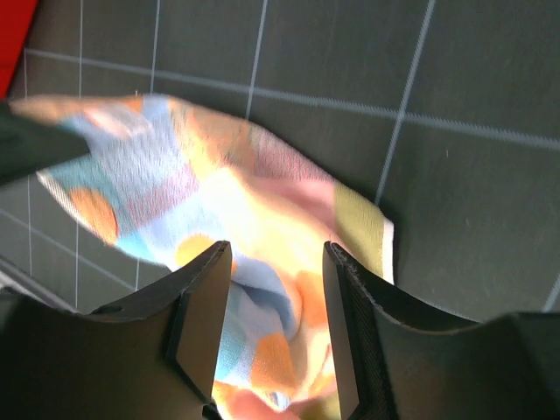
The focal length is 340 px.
> distance camera the surface at 412,262
A. 12.9 cm
B. 21.5 cm
B
> Kindly provide the distance between the surface at 286,258 and the surface at 180,385.
A. 2.9 cm
B. 6.4 cm
C. 14.2 cm
C
> Check whether the distance from the camera to the surface at 209,151 is below 39 cm.
A. No
B. Yes
B
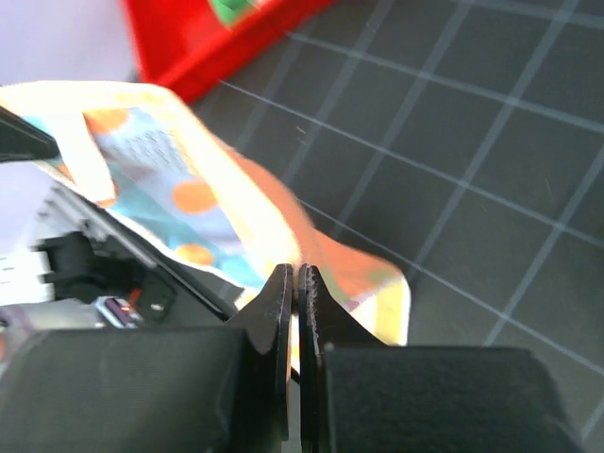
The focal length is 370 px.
> distance camera the surface at 545,22
A. 19.6 cm
B. 9.2 cm
C. 41.7 cm
C
> Kindly provide the distance between the surface at 273,225 and the surface at 127,131.
A. 5.0 cm
B. 10.9 cm
B
> Check whether the distance from the camera to the surface at 343,165 is below 80 cm.
A. Yes
B. No
A
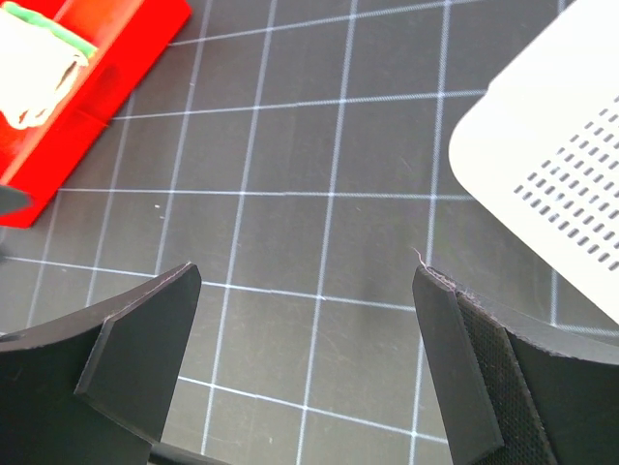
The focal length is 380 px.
> distance camera the surface at 264,182
A. 61.3 cm
B. 43.7 cm
B
> Kindly provide the distance between the surface at 340,305 and the surface at 461,366.
A. 2.6 cm
B. 12.6 cm
C. 27.6 cm
D. 5.7 cm
C
> Check whether the distance from the camera to the surface at 16,103 is below 99 cm.
A. No
B. Yes
B
